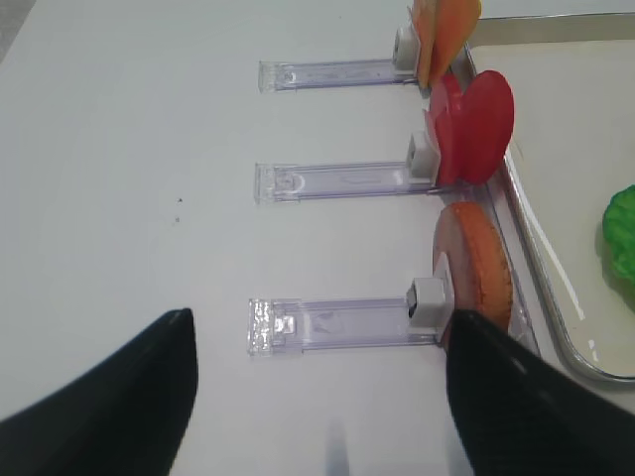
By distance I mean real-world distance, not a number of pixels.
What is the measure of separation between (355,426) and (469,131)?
209 mm

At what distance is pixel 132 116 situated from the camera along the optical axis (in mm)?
479

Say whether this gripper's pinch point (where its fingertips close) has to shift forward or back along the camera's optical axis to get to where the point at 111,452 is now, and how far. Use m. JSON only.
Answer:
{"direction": "back", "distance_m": 0.057}

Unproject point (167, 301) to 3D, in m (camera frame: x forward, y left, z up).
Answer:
(0.361, 0.112, -0.064)

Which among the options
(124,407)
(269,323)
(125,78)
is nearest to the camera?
(124,407)

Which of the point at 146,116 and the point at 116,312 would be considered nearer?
the point at 116,312

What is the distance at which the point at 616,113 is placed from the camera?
0.422 metres

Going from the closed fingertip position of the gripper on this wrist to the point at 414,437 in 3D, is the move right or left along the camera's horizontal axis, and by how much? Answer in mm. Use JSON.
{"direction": "right", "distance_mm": 56}

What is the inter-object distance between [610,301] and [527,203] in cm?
9.0

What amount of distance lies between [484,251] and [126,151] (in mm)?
339

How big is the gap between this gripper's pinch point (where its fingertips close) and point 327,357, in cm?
21.5

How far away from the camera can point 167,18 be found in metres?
0.574

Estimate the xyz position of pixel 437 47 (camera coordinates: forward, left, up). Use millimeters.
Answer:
(431, -104, 149)

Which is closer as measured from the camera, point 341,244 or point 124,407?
point 124,407

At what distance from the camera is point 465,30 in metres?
0.393

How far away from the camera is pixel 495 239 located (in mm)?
261

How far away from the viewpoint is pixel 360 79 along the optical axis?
1.604 ft

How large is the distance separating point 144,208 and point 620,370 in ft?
1.193

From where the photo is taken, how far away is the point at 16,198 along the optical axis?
0.429m

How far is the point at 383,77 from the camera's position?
487 mm

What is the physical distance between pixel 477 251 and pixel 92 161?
0.355m

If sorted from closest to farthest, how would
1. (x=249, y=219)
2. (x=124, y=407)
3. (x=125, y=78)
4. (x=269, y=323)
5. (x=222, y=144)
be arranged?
(x=124, y=407) < (x=269, y=323) < (x=249, y=219) < (x=222, y=144) < (x=125, y=78)

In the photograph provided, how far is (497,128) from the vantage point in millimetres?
322

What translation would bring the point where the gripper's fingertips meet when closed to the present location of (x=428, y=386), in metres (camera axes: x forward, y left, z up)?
(0.186, -0.068, -0.079)

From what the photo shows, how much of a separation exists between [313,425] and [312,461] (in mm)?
20

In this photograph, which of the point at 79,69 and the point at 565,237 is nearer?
the point at 565,237

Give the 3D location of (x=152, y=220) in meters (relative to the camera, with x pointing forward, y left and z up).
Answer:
(0.404, 0.138, -0.004)
